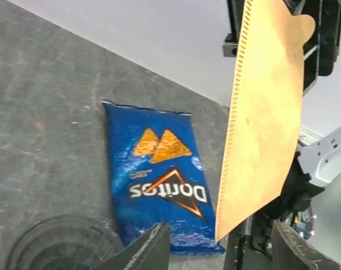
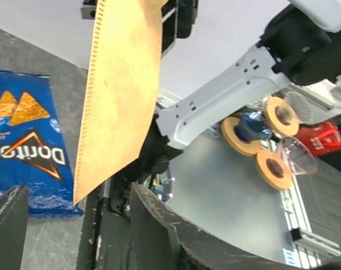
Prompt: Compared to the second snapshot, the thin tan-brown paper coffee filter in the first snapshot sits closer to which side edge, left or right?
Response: right

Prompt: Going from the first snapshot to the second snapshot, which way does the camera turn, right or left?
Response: right

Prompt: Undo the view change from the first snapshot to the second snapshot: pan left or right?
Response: left

